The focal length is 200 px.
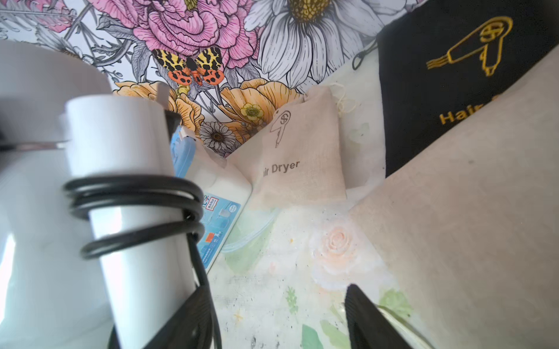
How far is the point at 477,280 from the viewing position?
10.7 centimetres

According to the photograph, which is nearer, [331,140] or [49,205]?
[49,205]

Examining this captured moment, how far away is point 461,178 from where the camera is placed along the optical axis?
0.14 metres

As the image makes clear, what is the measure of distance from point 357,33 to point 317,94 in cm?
16.9

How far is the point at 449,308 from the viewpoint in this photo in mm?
113

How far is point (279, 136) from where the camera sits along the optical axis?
0.33 metres

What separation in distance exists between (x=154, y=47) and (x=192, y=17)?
0.11 meters

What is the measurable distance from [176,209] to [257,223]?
341 millimetres

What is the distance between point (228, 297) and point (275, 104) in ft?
1.44

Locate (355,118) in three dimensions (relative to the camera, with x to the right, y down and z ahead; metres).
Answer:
(0.123, -0.083, 0.329)

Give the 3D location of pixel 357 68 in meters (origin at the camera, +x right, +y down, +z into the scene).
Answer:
(0.141, -0.179, 0.371)

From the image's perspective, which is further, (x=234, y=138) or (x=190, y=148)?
(x=234, y=138)

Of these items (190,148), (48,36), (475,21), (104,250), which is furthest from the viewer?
(48,36)

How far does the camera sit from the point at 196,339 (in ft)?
0.25

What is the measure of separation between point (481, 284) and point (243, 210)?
0.41 meters

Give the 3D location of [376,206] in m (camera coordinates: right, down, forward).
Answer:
(0.091, 0.029, 0.189)

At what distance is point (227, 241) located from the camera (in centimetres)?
47.2

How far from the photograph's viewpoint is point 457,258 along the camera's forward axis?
4.62 inches

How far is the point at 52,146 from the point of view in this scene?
0.265ft

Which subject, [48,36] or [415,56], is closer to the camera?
[415,56]

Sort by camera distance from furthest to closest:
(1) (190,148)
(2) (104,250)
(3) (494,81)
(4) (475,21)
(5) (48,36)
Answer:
(5) (48,36)
(1) (190,148)
(4) (475,21)
(3) (494,81)
(2) (104,250)

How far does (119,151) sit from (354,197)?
10.39 inches

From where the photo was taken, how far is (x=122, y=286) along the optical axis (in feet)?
0.23
